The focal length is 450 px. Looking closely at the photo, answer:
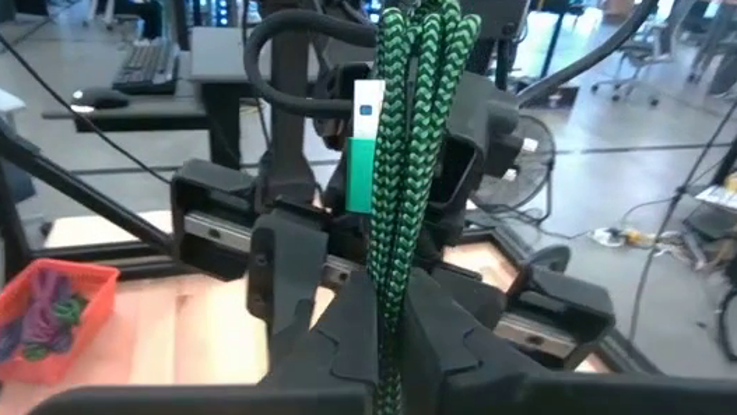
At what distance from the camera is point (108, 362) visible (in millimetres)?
502

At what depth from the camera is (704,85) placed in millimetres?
5656

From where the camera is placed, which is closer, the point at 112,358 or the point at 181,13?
the point at 112,358

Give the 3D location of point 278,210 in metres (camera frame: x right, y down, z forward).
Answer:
(-0.038, 0.001, 0.187)

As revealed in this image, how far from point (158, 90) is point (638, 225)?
2679 mm

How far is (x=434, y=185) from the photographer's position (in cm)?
18.8

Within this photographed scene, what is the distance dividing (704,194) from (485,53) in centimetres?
327.0

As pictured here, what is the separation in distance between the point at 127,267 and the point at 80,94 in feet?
1.91

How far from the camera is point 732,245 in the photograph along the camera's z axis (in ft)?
7.84

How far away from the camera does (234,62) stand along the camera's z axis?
1.12 metres

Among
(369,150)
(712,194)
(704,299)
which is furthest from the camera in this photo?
(712,194)

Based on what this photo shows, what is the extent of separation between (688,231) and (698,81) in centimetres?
409.4

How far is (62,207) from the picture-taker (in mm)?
2100

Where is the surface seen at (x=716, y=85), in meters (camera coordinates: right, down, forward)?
(3.967, -1.391, 5.441)

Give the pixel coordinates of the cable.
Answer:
(403, 140)

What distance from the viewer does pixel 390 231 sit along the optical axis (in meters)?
0.10

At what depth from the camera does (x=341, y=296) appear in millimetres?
87
